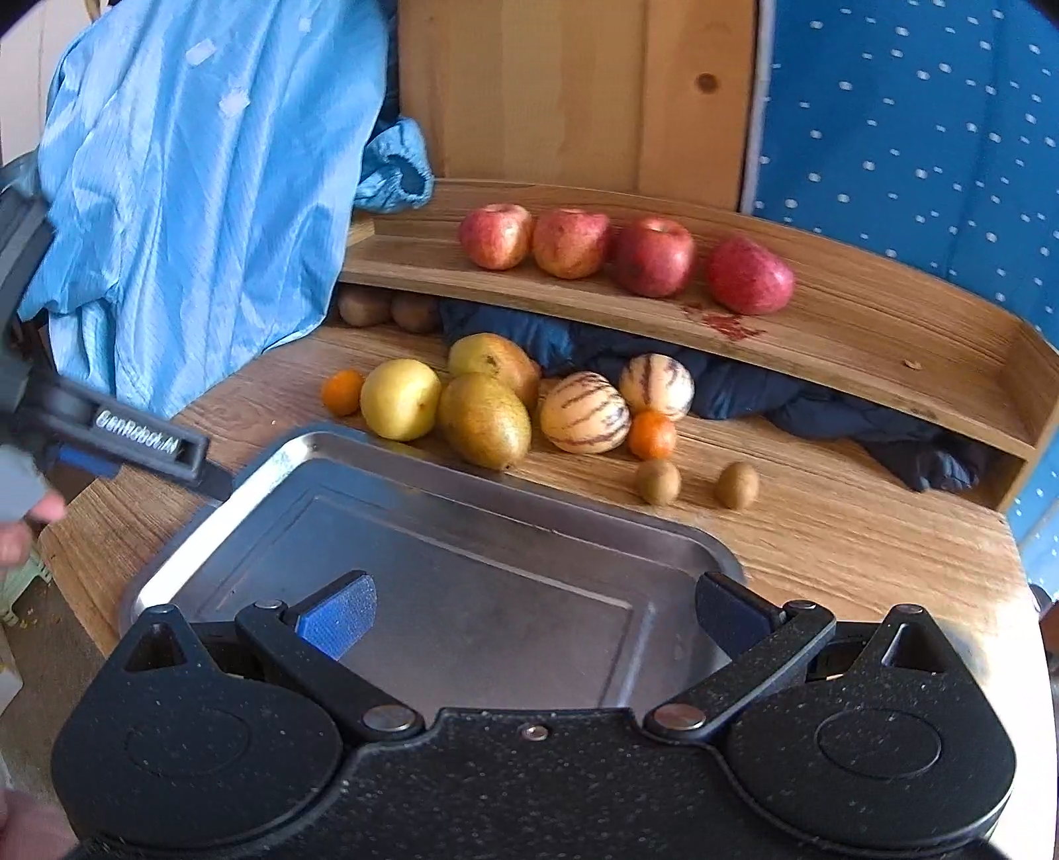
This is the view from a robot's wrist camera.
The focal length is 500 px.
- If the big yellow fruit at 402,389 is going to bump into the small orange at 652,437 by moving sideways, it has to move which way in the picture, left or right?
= right
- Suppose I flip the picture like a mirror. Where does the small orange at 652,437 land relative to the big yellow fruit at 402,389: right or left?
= left
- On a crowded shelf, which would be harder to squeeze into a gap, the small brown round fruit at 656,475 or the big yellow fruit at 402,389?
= the big yellow fruit
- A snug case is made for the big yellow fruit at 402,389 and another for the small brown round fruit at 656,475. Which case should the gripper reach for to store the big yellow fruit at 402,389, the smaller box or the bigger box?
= the bigger box
